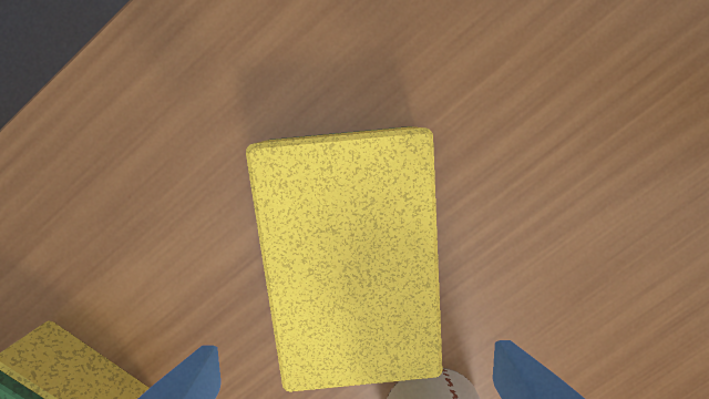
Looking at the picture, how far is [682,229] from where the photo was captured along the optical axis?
0.182 meters

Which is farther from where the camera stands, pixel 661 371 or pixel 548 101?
pixel 661 371

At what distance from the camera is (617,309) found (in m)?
0.191

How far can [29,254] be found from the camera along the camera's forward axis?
175mm

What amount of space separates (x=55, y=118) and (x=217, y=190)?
0.078m

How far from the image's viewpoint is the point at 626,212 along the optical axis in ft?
0.587

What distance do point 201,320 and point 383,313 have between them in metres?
0.101

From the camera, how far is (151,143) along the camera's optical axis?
0.540 feet

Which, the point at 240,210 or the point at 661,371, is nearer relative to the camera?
the point at 240,210

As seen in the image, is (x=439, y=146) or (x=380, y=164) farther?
(x=439, y=146)

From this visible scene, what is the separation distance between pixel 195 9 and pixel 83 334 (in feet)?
0.567

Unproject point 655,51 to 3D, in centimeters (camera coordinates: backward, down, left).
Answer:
(-16.2, -6.8, -13.8)

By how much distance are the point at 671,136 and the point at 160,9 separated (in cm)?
24.4

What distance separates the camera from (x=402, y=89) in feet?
0.533

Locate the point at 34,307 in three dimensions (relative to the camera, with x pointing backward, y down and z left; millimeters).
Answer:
(-181, 55, 164)

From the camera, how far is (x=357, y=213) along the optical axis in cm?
14.1

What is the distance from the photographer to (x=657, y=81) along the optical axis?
6.50 inches

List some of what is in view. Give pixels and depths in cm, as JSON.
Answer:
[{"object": "sponge", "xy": [350, 255], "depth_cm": 14.4}]
